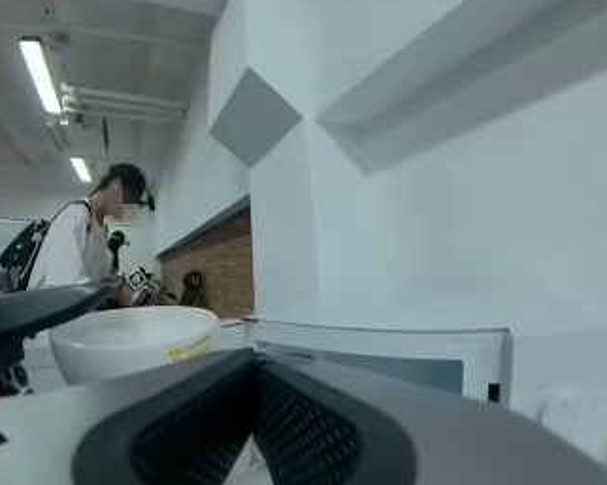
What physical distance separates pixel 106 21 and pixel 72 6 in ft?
1.060

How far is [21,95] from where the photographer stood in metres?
2.082

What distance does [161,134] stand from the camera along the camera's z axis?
3.332 meters

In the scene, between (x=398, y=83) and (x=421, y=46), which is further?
(x=398, y=83)

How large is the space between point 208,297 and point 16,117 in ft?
12.122

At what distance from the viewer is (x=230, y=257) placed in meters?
1.752

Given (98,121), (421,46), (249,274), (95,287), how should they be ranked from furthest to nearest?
(98,121), (249,274), (421,46), (95,287)

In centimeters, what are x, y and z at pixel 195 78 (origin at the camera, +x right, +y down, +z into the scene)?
(-100.9, -158.5, 232.3)

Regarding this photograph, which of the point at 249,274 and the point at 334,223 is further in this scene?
the point at 249,274

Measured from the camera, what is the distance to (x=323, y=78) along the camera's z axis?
66.6 cm

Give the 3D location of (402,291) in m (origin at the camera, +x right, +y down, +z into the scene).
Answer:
(0.240, 0.119, 0.689)

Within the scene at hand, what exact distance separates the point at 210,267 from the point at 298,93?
67.40 inches

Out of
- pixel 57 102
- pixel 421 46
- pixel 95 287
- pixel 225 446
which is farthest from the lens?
pixel 57 102

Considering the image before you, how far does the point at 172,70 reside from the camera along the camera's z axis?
2.345m

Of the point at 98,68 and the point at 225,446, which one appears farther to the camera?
the point at 98,68

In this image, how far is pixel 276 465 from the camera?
91 mm

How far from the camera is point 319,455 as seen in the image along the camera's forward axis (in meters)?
0.074

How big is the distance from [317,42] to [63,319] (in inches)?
32.56

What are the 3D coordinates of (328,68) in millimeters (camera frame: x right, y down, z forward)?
(77, -435, 648)

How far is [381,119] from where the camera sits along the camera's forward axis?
0.720m

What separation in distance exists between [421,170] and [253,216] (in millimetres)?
572

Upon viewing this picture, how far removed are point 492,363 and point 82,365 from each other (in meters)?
0.327

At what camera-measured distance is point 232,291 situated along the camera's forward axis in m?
1.731
